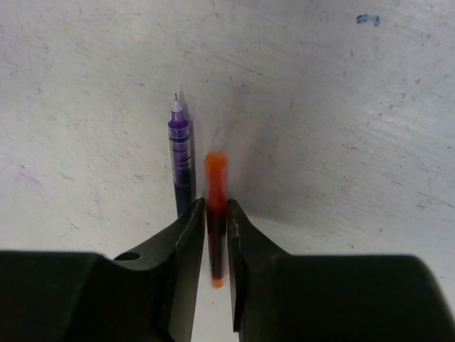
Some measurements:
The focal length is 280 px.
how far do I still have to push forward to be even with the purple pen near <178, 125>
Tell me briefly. 1.2 cm more.
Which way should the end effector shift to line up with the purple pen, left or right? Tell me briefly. Left for the purple pen.
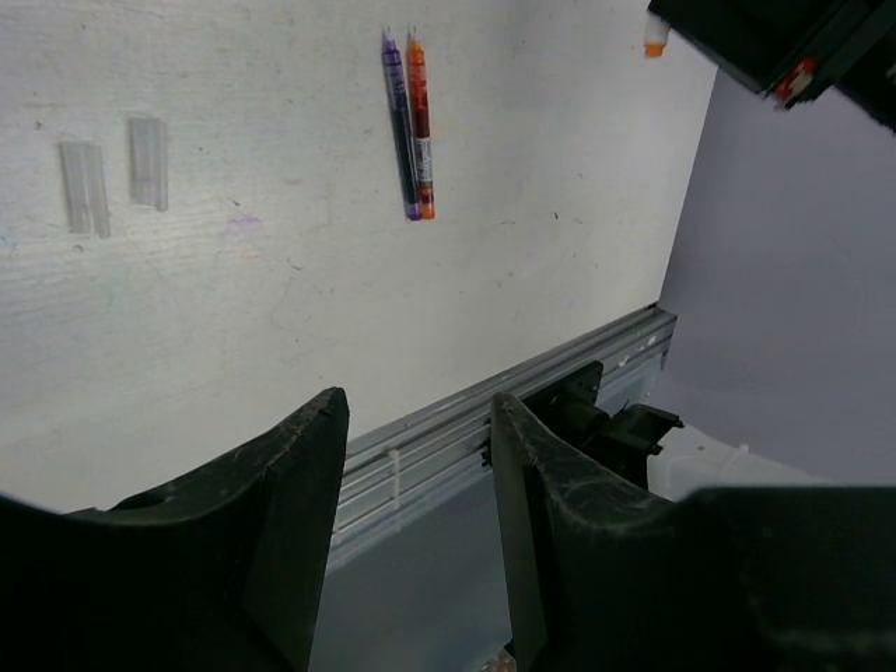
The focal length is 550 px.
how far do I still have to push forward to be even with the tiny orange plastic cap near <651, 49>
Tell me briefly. 24.7 cm more.
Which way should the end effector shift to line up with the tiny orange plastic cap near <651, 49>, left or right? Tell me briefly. Right for the tiny orange plastic cap near <651, 49>.
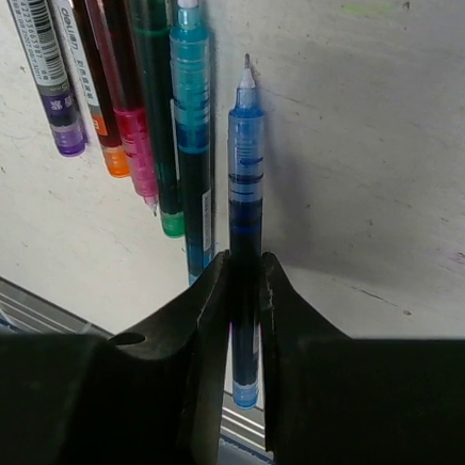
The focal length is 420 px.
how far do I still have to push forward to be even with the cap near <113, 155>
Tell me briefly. 1.9 cm more.
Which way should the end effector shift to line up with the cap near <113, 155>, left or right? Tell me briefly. Left for the cap near <113, 155>.
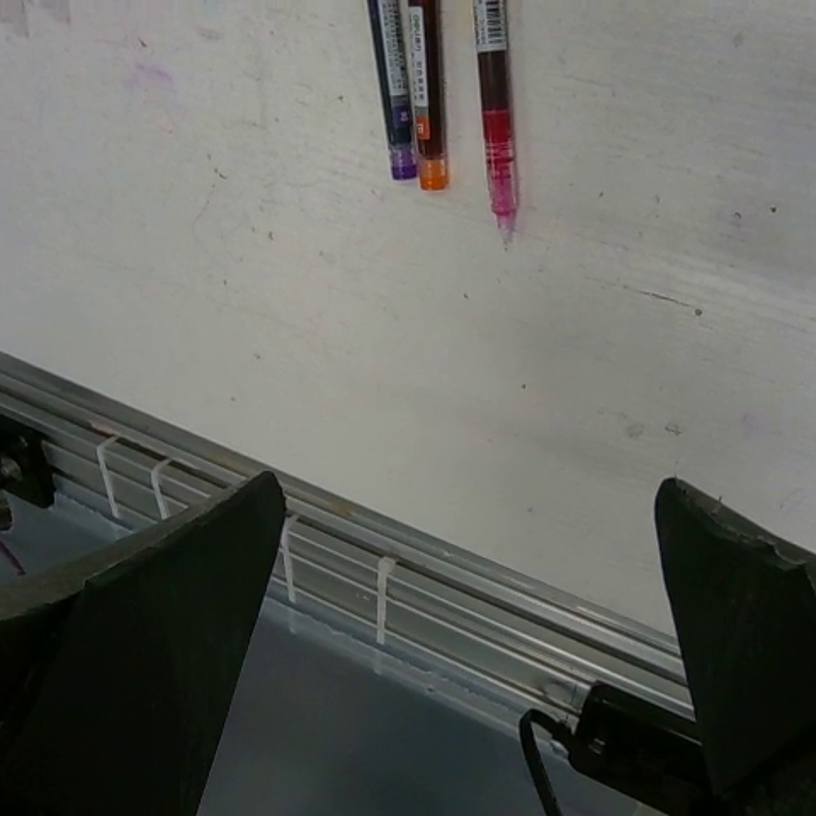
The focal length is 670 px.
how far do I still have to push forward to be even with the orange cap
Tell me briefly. 13.8 cm more.
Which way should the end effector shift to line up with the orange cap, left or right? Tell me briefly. Left for the orange cap.
